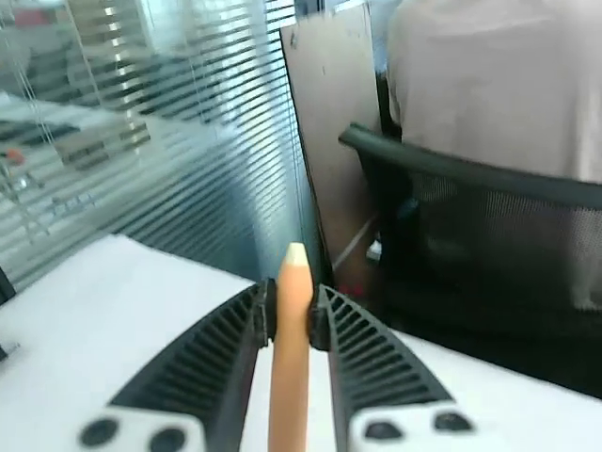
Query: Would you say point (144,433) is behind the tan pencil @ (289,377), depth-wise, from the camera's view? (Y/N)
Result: N.
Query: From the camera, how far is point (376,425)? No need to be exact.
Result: I'd say 0.08 metres.
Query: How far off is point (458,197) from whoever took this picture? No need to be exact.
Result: Maybe 0.57 metres.
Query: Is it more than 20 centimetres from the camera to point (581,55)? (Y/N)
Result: Y.
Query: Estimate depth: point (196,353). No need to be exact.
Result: It's roughly 0.09 metres from the lens.
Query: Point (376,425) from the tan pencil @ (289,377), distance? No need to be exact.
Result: Around 0.06 metres, point to point.
